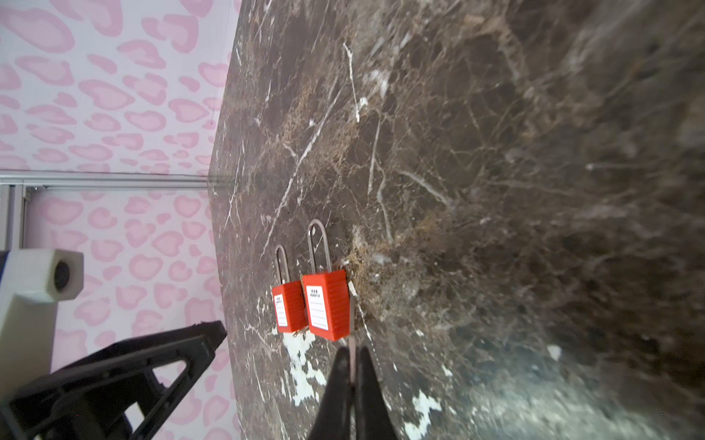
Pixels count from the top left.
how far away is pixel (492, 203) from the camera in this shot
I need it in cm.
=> 10.3cm.
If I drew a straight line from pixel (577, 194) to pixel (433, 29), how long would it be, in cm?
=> 9.3cm.
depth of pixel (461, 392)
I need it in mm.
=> 121mm.
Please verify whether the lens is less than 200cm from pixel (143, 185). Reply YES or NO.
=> YES.
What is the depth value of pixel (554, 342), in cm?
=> 9.0cm.
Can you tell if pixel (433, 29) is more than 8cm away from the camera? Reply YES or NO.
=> YES.
